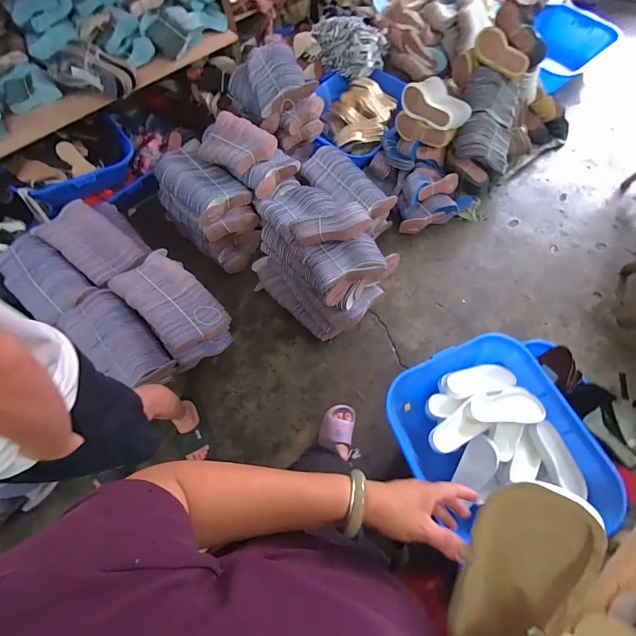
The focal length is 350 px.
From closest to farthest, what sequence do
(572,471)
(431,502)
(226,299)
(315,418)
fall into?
(431,502)
(572,471)
(315,418)
(226,299)

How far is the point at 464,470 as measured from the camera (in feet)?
3.452

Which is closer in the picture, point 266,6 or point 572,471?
point 572,471

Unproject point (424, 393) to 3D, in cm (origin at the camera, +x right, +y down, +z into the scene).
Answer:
(36.2, 25.7, 118.7)

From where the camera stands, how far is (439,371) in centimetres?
116.8

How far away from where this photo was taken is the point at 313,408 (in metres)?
1.405

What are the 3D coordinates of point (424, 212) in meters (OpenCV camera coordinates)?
(0.493, -0.485, 1.623)

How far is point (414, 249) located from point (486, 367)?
68.6 centimetres

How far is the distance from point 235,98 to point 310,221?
0.941 m

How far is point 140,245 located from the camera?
1513 millimetres

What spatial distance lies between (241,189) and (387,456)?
47.27 inches

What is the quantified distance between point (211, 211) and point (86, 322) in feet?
1.934

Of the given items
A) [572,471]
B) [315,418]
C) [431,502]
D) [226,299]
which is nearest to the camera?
[431,502]

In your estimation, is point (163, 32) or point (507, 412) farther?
point (163, 32)

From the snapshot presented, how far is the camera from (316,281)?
112.6 cm

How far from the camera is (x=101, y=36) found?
1466 millimetres

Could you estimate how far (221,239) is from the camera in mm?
1493

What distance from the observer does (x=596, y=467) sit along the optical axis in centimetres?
98.9

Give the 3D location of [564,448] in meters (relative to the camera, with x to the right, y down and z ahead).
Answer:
(0.738, 0.392, 1.041)

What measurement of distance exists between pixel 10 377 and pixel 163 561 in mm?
310

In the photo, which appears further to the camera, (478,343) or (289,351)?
(289,351)

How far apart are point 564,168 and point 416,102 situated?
0.955 meters

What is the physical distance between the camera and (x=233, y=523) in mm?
351
